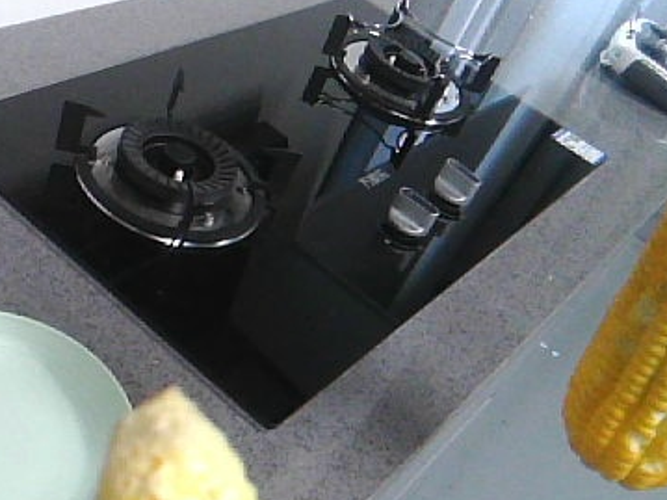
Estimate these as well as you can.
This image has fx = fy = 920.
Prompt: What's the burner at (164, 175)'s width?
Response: 16.1 centimetres

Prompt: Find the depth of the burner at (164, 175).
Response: 78.3 centimetres

